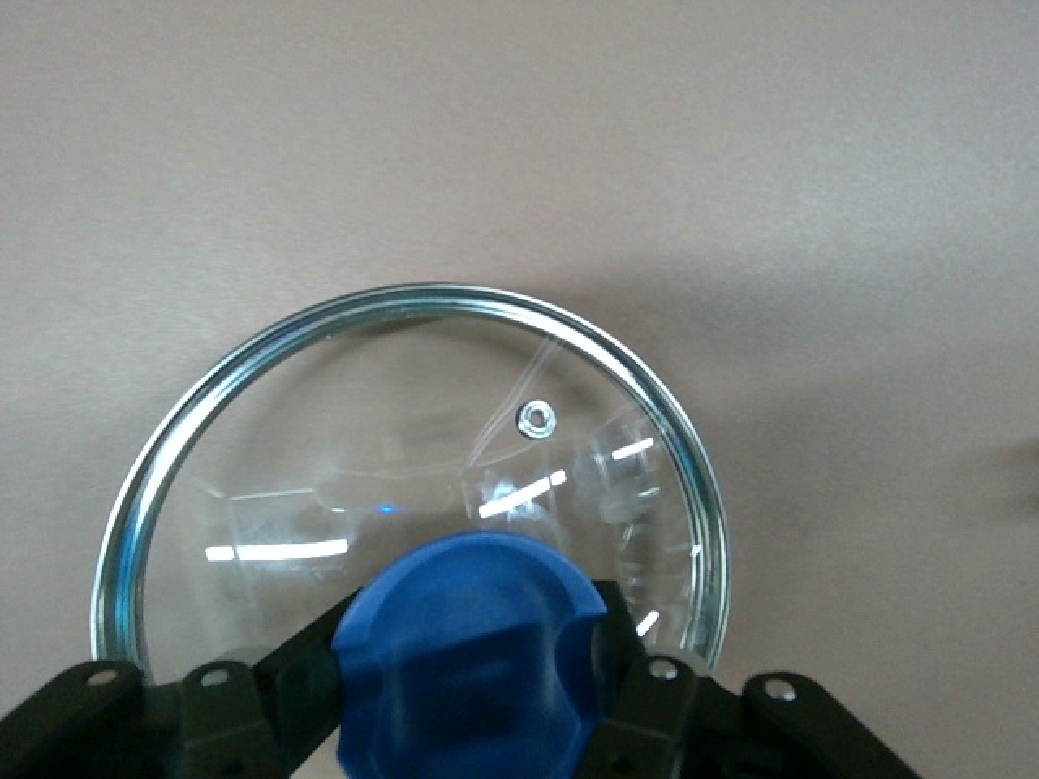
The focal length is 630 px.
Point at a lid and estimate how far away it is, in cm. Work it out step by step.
Location: (392, 421)
Endpoints: (123, 488), (709, 469)
Span in pixels = sqrt((709 - 123)^2 + (488 - 469)^2) = 586 px
Physical span: about 16.6 cm
Depth = focal length * physical span / span in pixels = 630 * 16.6 / 586 = 17.8 cm
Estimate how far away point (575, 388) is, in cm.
19.3
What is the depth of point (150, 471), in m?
0.170
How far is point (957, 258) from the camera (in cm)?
21.8
